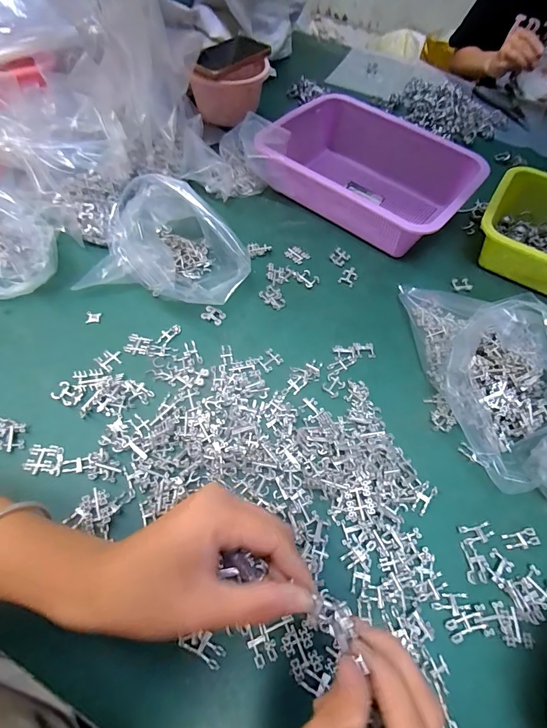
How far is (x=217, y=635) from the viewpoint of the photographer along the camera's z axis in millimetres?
306

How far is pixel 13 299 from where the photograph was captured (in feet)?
1.560

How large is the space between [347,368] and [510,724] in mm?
327

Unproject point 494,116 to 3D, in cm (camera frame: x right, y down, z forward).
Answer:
(43.3, -48.6, 74.6)

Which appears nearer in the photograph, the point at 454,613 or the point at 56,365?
the point at 454,613

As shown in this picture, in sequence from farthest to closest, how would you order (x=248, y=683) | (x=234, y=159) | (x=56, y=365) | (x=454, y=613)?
(x=234, y=159), (x=56, y=365), (x=454, y=613), (x=248, y=683)

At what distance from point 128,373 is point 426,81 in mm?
832

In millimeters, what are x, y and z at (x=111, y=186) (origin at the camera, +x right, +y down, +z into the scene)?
(-241, -264, 567)

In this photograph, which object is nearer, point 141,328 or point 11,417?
point 11,417

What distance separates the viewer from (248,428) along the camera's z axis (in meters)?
0.396

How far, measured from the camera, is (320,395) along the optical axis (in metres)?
0.432

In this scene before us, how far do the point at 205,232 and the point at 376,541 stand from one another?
0.432 metres

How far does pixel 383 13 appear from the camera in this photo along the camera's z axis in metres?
1.480

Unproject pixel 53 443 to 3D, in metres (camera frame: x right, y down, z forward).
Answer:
(-0.223, 0.080, 0.386)

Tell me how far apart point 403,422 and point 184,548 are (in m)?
0.307

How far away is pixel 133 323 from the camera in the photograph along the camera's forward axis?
1.554 feet

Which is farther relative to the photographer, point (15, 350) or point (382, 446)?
point (15, 350)

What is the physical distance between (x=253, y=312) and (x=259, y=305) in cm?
1.3

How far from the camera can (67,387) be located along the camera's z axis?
0.412 m

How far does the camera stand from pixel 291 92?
76.3 cm

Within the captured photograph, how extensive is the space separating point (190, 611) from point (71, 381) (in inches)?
12.55

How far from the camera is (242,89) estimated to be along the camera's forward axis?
63.3 centimetres

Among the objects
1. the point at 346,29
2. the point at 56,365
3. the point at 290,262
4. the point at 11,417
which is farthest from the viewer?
the point at 346,29
